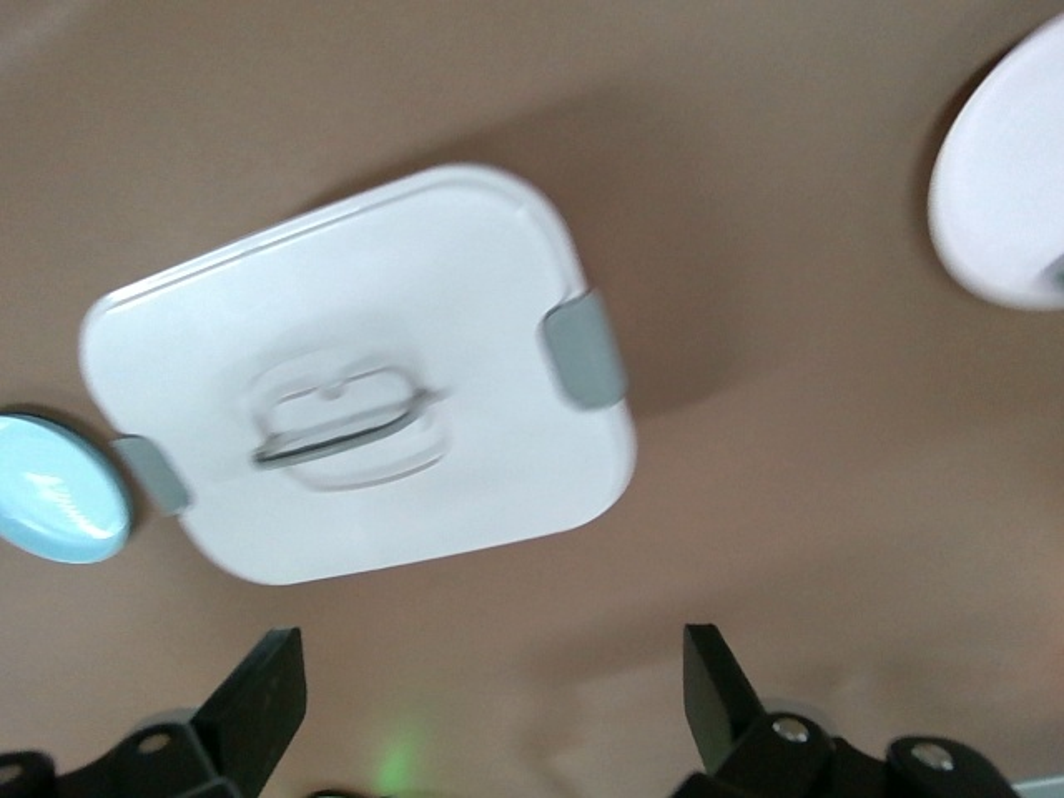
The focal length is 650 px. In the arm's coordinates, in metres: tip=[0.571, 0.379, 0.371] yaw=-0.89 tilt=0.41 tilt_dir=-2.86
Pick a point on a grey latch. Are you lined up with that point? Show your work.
Grey latch: at (577, 333)
Where the gripper would land: (575, 326)
Error right in the image ≈ 0.002 m
Error up in the image ≈ -0.004 m
Image right, in the arm's axes = (cos(yaw), sin(yaw)) = (cos(-0.89), sin(-0.89)) = (0.629, -0.777)
Image up, in the arm's axes = (-sin(yaw), cos(yaw)) = (0.777, 0.629)
Move = error right · image right + error up · image up = 0.002 · (0.629, -0.777) + (-0.004) · (0.777, 0.629) = (-0.002, -0.004) m
Target = tip + move = (0.571, 0.379) + (-0.002, -0.004) = (0.569, 0.375) m
Distance to move = √((-0.002)² + (-0.004)²) = 0.004 m
Lined up (within 0.02 m)? 0.004 < 0.02, so yes
